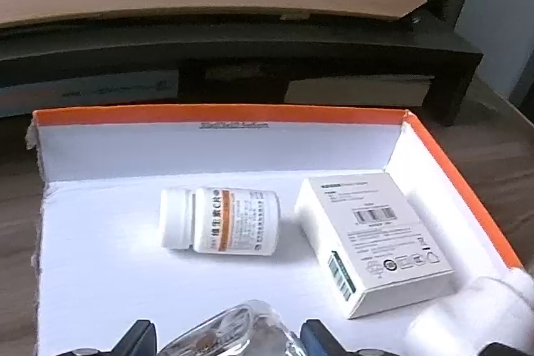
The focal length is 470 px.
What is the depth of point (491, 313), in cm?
16.5
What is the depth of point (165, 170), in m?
0.265
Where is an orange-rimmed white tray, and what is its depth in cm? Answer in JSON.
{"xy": [449, 167], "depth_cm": 24.1}
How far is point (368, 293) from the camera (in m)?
0.203
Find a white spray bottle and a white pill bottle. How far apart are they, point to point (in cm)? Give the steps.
White spray bottle: at (475, 322), depth ~ 16.6 cm
White pill bottle: at (219, 219), depth ~ 21.3 cm
Gap in the image plane ~ 11.1 cm
Depth gap = 21.3 - 16.6 = 4.7 cm
Straight-line distance = sqrt(gap in the image plane**2 + depth gap**2) = sqrt(11.1**2 + 4.7**2) = 12.1 cm
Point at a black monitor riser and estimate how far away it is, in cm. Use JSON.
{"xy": [136, 58], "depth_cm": 23.9}
